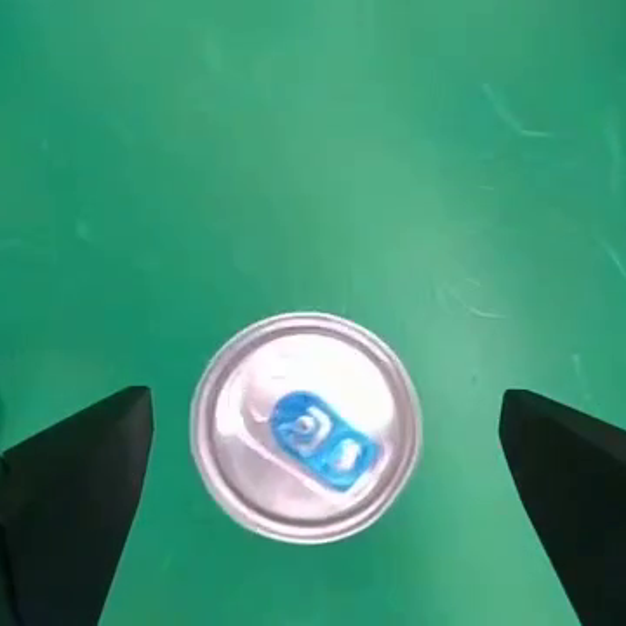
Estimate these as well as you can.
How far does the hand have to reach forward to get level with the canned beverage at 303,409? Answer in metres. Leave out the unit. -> 0.02
